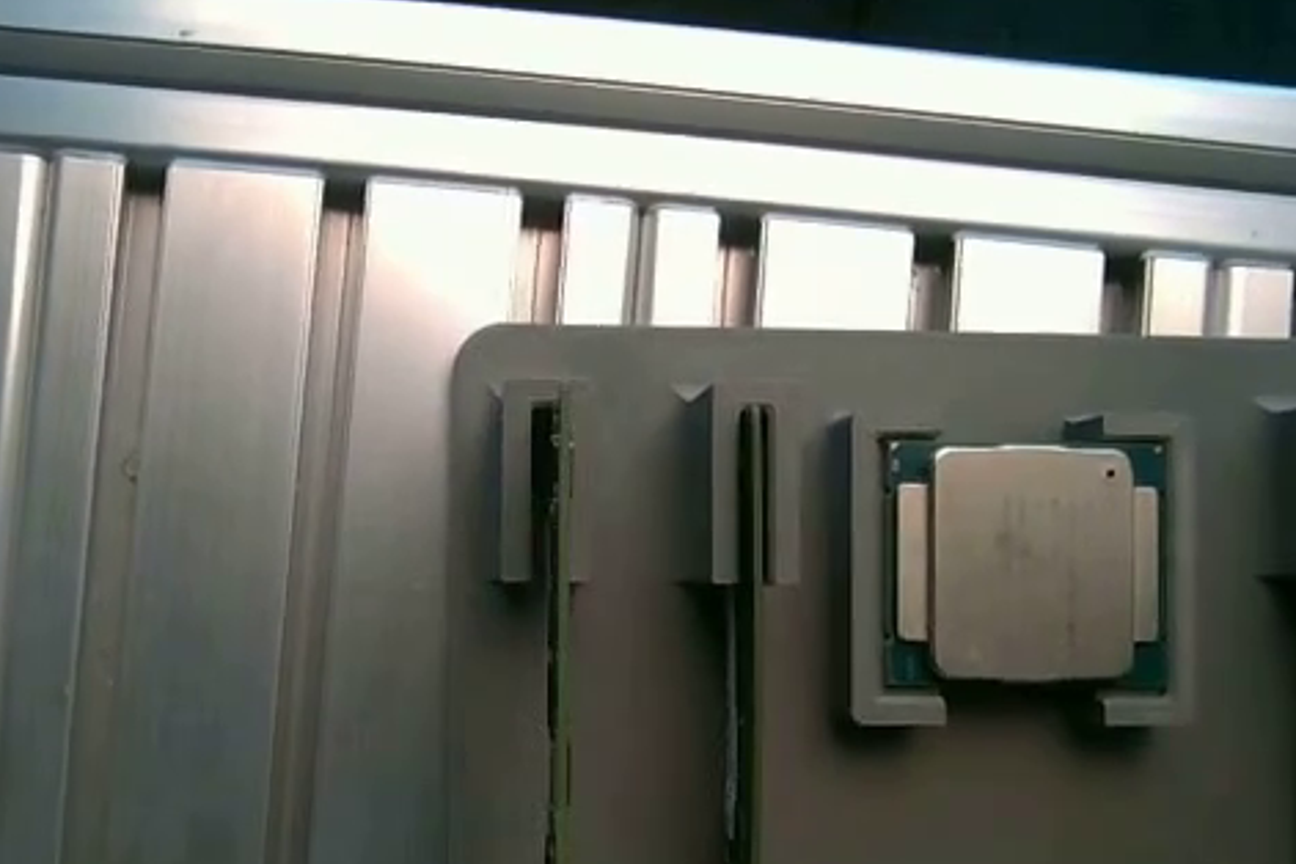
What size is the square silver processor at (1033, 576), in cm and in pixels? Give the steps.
Actual size ~ 4.2 cm
Edge pixels: (1033, 447), (1033, 681)
Apparent size = 681 - 447 = 234 px
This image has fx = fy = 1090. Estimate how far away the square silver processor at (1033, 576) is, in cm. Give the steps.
Depth = focal length * actual size / apparent size = 1090 * 4.2 / 234 = 19.6 cm
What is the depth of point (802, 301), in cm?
21.8
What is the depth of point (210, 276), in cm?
21.6
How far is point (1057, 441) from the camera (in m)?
0.21
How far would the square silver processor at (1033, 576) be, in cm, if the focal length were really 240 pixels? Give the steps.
Depth = focal length * actual size / apparent size = 240 * 4.2 / 234 = 4.3 cm
